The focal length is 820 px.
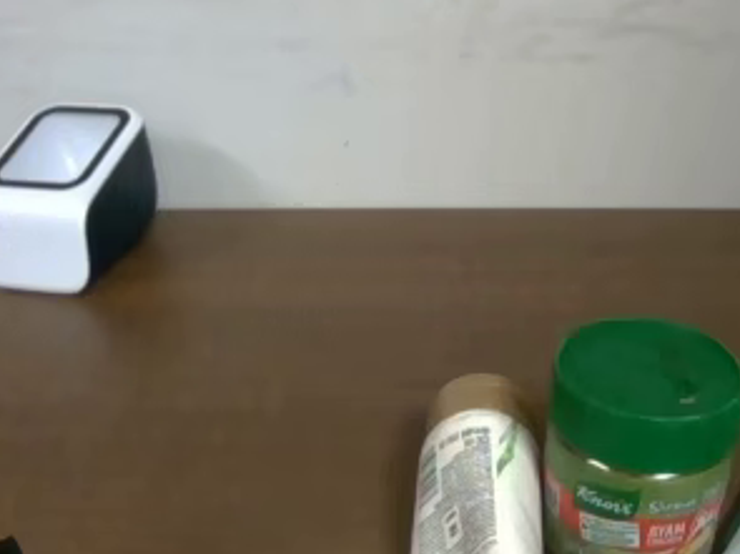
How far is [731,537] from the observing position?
0.306 m

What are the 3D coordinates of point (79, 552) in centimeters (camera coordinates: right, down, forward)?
(-11.8, 11.2, 33.2)

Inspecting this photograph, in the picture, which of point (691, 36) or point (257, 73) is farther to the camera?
point (257, 73)

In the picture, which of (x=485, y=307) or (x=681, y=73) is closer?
(x=485, y=307)

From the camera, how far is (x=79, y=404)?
425 mm

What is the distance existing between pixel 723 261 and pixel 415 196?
229mm

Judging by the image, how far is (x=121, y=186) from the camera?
0.556 meters

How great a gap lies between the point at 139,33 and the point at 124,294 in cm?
19.5

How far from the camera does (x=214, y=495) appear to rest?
0.358 metres

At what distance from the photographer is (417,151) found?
61.2 centimetres

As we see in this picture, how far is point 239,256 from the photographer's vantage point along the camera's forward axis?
57.1cm

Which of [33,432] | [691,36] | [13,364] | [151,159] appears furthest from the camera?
[151,159]

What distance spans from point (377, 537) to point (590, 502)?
0.317 feet

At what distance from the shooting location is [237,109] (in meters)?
0.611

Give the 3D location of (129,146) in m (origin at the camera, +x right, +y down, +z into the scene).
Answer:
(-0.159, -0.086, 0.553)

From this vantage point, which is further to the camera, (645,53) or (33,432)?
(645,53)

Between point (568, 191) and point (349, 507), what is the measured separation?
1.156 feet

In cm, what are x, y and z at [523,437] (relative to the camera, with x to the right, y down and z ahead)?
(5.8, 6.1, 30.4)

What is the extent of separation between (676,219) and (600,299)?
0.469 ft

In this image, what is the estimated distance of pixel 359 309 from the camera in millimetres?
498

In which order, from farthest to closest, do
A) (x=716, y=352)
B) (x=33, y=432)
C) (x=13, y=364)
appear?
(x=13, y=364)
(x=33, y=432)
(x=716, y=352)

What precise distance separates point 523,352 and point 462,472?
0.168 metres

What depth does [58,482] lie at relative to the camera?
0.371 meters
